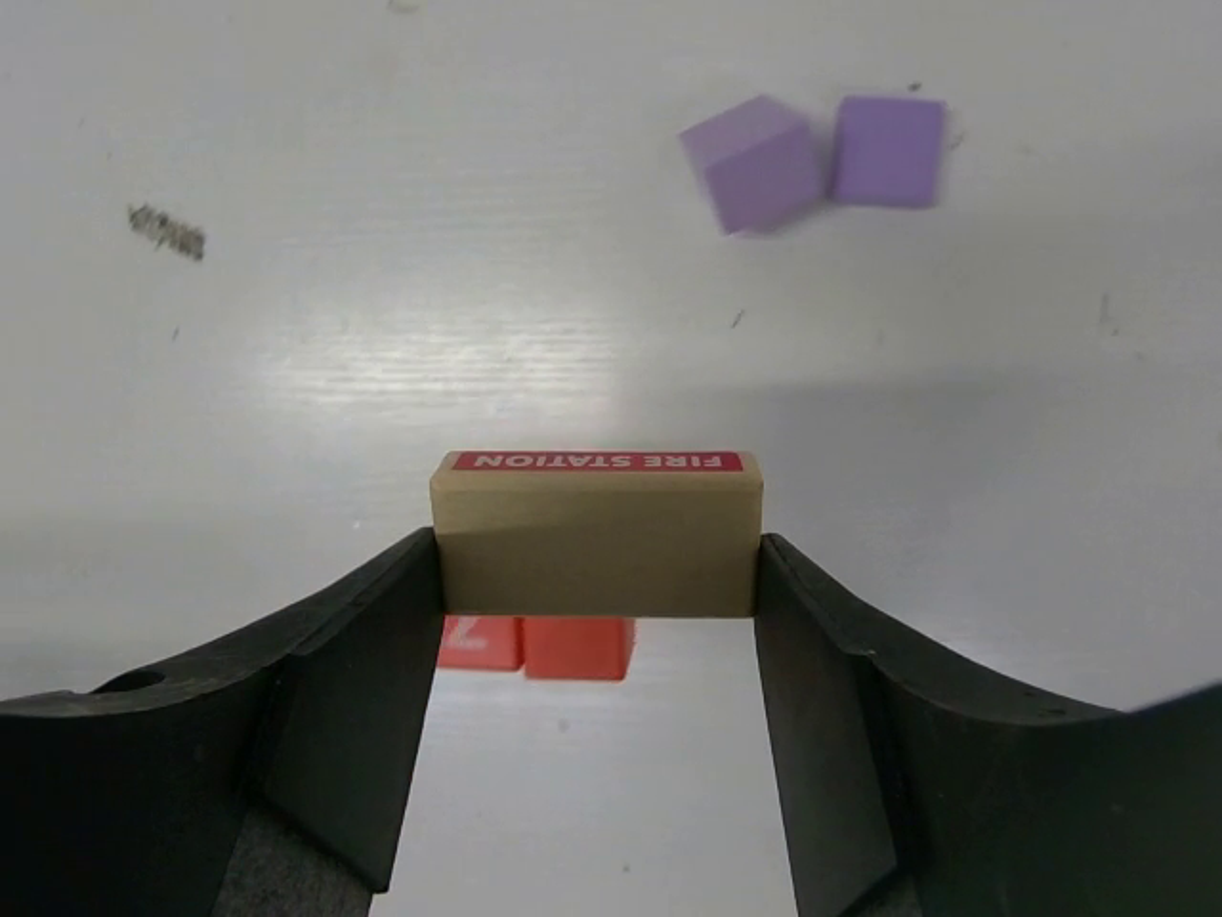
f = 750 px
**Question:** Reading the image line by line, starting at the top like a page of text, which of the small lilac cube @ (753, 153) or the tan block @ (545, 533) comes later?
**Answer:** the tan block

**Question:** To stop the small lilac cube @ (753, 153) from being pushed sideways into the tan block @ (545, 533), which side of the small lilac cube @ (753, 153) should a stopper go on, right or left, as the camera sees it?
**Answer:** left

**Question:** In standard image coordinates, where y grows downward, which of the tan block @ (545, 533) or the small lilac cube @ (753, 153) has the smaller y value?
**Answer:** the small lilac cube

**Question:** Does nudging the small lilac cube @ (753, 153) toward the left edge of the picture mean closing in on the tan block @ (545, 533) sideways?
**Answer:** yes

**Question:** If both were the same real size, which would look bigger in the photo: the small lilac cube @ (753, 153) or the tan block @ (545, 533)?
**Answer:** the tan block

